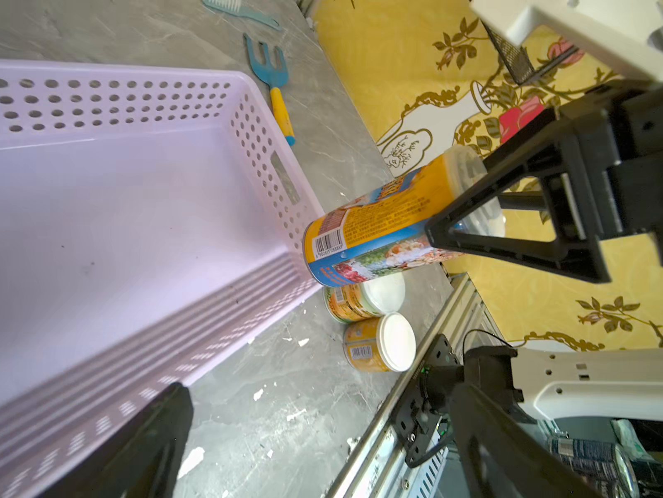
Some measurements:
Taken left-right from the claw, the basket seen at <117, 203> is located 8.0 in left.
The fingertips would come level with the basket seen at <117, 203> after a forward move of 8.1 in.
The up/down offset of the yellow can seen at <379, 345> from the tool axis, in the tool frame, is 6.7 in down.
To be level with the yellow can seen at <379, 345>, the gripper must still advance 7.3 in.
